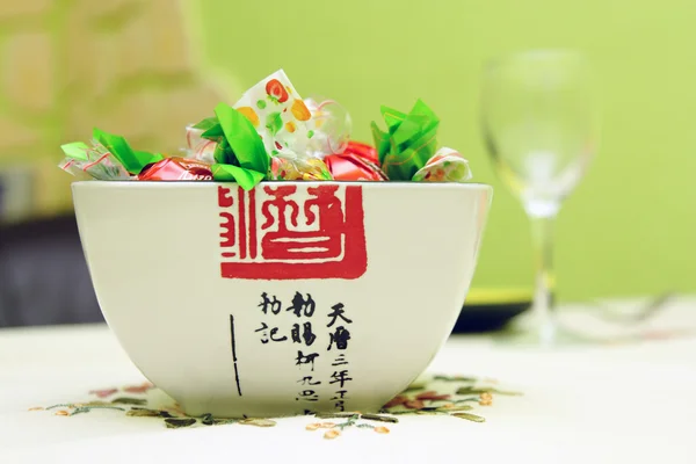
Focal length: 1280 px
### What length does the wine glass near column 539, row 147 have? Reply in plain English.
The estimate for the length of the wine glass near column 539, row 147 is 15.4 cm.

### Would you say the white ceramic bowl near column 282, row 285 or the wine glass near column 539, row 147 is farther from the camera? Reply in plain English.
From the camera's viewpoint, the farther of the white ceramic bowl near column 282, row 285 and the wine glass near column 539, row 147 is the wine glass.

